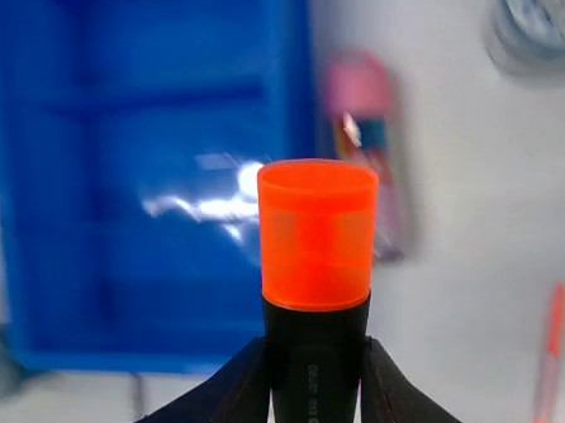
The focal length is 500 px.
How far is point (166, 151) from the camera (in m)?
0.37
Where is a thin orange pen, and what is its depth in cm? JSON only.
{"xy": [555, 327], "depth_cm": 33.0}
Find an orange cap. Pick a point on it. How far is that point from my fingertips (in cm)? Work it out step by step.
Where the fingertips would meet: pixel (314, 350), depth ≈ 14.9 cm
Orange cap: pixel (316, 202), depth ≈ 10.5 cm
Forward = object depth − fingertip depth = 10.5 − 14.9 = -4.4 cm
Right of the fingertips ≈ 0.2 cm
Down from the fingertips ≈ -3.7 cm
Straight-line distance = √(forward² + right² + down²) = √((-4.4)² + 0.2² + (-3.7)²) = 5.8 cm
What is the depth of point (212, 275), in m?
0.37
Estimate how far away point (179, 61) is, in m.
0.35
